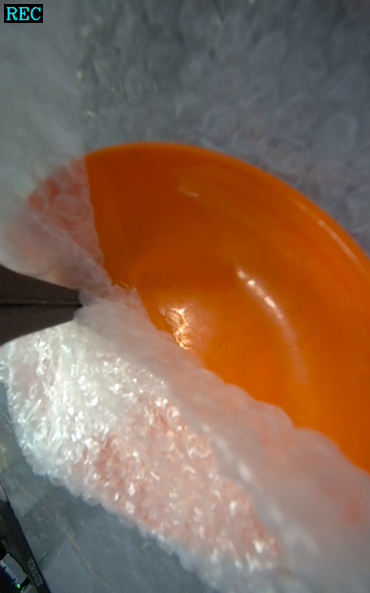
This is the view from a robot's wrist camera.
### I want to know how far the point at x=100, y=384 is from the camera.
10.1 centimetres

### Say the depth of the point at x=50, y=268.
8.9 centimetres

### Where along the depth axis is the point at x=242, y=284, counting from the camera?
7.2 centimetres

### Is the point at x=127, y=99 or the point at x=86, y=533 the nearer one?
the point at x=127, y=99

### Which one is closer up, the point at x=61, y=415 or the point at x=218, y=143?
the point at x=218, y=143

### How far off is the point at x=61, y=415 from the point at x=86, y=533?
14.6 centimetres

